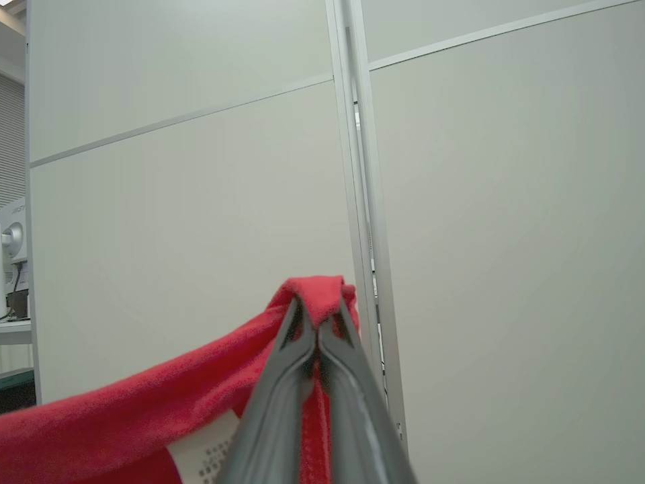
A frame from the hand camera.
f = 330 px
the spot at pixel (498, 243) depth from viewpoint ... 61.8 cm
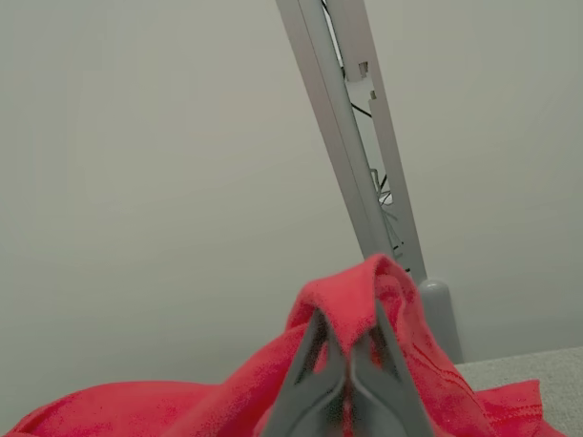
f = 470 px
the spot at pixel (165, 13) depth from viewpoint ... 45.2 cm
